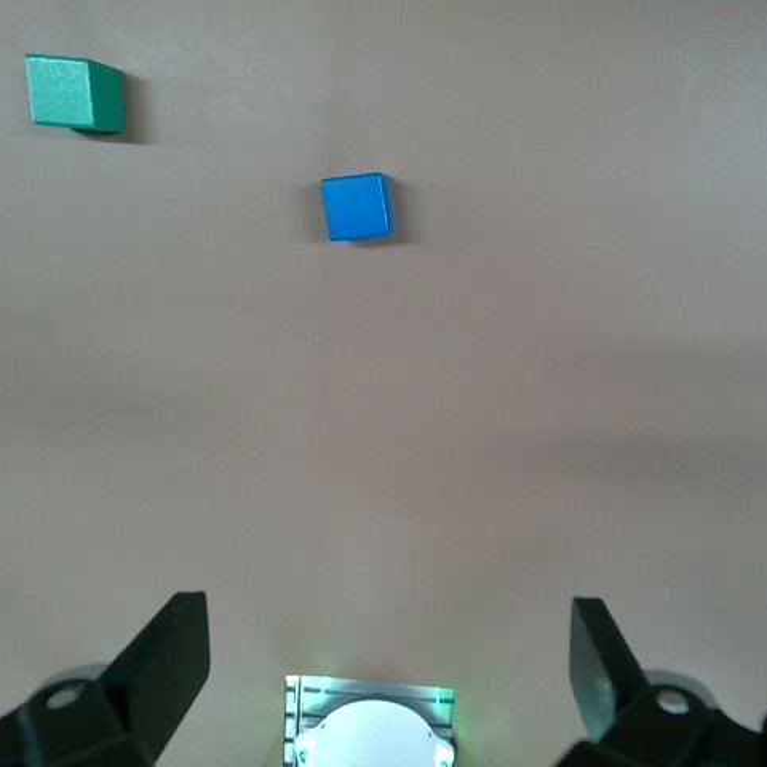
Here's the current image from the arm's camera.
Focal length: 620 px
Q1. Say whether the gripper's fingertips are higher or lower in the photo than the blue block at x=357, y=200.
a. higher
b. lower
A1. b

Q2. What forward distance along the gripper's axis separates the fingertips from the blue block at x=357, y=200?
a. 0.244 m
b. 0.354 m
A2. b

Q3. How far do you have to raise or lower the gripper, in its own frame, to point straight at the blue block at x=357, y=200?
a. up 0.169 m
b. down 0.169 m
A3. a

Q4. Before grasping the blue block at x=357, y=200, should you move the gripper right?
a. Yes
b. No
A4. b

